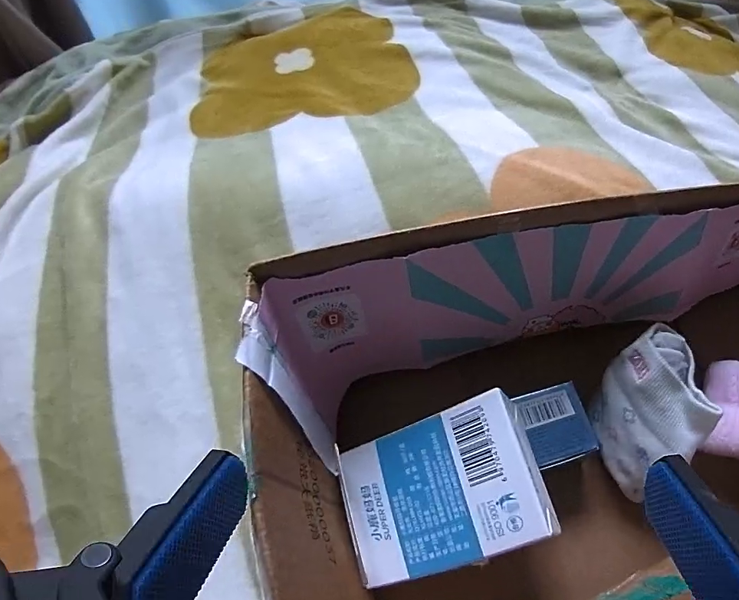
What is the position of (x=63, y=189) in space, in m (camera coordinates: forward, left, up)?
(0.354, 0.279, 0.100)

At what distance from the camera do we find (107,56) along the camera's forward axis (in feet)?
1.627

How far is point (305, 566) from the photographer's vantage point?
0.144 metres

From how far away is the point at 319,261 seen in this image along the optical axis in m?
0.193

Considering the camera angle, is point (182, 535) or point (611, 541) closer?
point (182, 535)

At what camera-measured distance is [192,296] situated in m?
0.271

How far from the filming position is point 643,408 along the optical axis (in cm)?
19.2

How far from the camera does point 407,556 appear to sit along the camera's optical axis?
0.580 ft

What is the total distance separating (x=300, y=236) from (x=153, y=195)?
0.455ft

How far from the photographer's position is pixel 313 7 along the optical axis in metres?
0.519

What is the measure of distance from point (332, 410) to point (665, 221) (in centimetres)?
19.1

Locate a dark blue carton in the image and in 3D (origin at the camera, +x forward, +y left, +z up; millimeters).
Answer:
(555, 429), at (200, -84, -59)

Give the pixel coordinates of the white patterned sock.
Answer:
(647, 414)

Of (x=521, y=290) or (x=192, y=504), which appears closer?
(x=192, y=504)

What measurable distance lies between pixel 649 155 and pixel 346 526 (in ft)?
1.179

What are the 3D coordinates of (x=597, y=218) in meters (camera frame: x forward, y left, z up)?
(0.188, -0.098, 0.037)

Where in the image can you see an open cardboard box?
(287, 590)

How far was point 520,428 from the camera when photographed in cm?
18.3

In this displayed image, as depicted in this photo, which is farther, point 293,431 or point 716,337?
point 716,337

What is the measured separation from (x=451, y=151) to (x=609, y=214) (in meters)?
0.177
